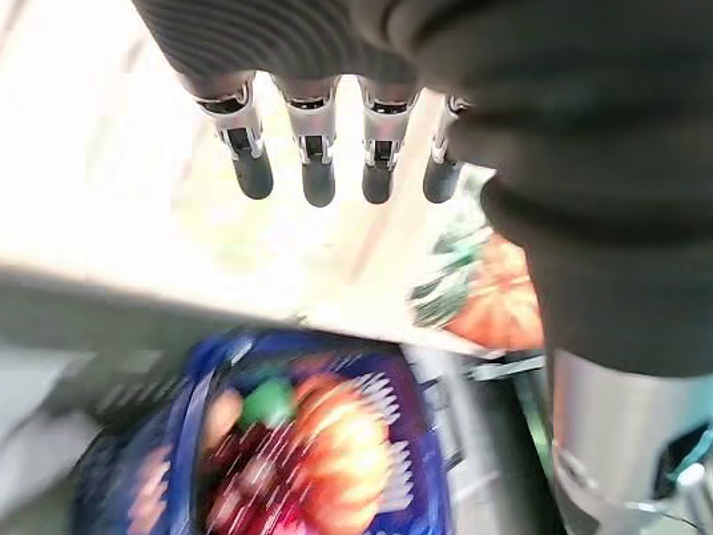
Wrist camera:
Please verify whether the lens is less than 15 cm from pixel (684, 455). Answer yes or no. Yes
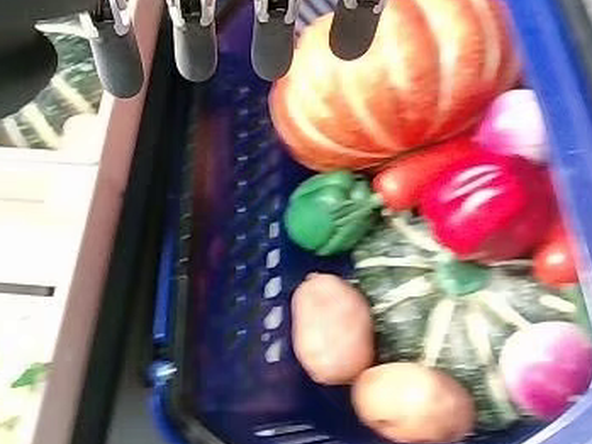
Please verify whether the lens is less than 78 cm from pixel (297, 260). Answer yes or no. Yes
